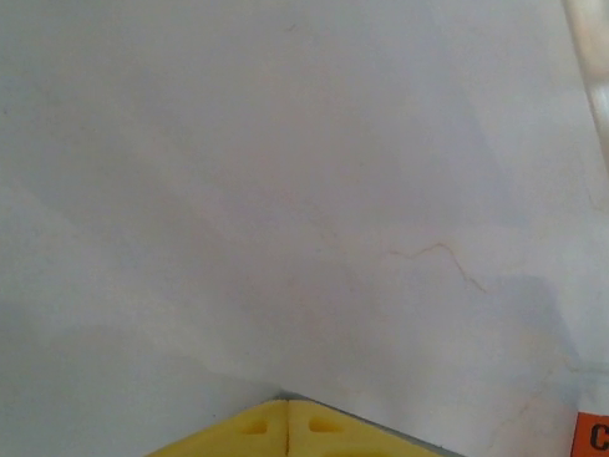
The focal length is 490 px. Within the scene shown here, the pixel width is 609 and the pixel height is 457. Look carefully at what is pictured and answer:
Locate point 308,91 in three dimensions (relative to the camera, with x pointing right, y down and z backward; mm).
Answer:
(1, -58, -208)

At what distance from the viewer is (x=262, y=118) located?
190 mm

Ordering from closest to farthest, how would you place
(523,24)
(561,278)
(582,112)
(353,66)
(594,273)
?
(353,66), (523,24), (561,278), (582,112), (594,273)

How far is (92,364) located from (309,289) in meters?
0.094

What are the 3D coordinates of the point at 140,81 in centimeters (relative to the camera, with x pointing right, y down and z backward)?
(-5.2, -4.6, -15.2)

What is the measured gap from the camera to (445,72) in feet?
0.959

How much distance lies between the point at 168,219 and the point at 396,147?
5.45 inches

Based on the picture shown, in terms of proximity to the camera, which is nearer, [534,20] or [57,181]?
[57,181]

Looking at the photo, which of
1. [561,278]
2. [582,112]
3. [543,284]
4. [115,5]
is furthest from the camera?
[582,112]

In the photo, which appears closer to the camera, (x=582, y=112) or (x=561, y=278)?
(x=561, y=278)

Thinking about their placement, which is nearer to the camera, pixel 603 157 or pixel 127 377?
pixel 127 377

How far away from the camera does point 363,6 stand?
0.775 feet

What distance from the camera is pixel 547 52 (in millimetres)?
417

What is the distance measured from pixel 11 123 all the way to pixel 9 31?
0.024m

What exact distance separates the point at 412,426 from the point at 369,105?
0.172 meters

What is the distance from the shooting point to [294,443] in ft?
0.237

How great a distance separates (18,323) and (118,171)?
2.04 inches

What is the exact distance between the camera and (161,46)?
0.519 feet

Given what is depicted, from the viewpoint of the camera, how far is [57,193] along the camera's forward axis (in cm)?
13.4

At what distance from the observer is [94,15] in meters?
0.142

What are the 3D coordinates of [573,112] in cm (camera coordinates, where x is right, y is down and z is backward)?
(24.9, -10.7, -46.6)

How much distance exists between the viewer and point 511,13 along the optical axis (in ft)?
1.189

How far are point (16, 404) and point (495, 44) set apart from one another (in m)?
0.347
